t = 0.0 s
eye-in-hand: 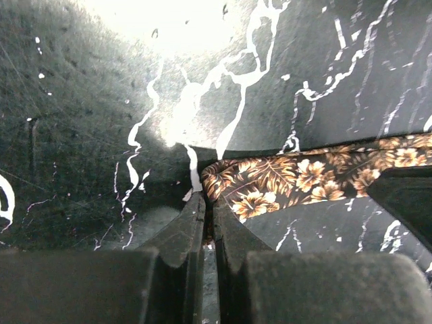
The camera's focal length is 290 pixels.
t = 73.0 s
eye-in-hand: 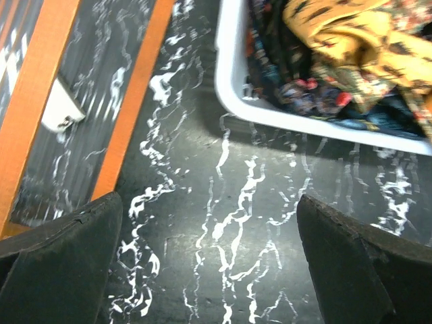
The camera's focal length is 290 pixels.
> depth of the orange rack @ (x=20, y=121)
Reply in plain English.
Its depth is about 19.0 centimetres.
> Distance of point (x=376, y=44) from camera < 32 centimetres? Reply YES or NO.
YES
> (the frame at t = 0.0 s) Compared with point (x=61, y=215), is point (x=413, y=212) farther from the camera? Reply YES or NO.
YES
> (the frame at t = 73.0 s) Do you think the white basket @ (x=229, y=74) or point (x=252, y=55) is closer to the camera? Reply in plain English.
It looks like the white basket @ (x=229, y=74) is nearer.
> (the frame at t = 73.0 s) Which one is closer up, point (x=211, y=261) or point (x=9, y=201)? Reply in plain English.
Point (x=9, y=201) is closer.
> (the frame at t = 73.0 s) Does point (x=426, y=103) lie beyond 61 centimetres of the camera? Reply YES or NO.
NO
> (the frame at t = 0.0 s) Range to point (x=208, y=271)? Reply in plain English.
It's roughly 18.6 centimetres from the lens.
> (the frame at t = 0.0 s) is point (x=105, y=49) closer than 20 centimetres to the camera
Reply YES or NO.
YES
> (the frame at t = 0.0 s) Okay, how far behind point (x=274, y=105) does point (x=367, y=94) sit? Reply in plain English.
Estimated 3.1 centimetres.
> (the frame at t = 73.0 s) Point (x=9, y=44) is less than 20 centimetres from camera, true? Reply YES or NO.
NO
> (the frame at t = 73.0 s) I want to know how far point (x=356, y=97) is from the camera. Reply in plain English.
Point (x=356, y=97) sits about 29.7 centimetres away.
